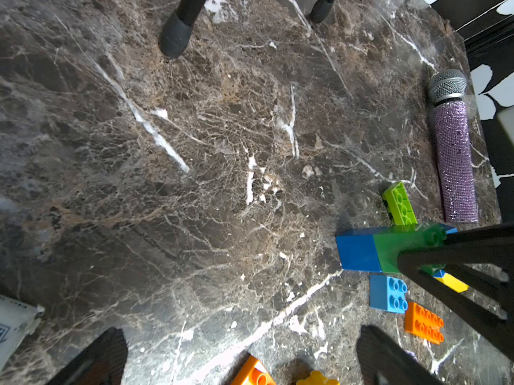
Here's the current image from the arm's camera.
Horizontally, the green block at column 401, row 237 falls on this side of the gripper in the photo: right
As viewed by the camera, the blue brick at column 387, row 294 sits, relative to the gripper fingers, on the right.
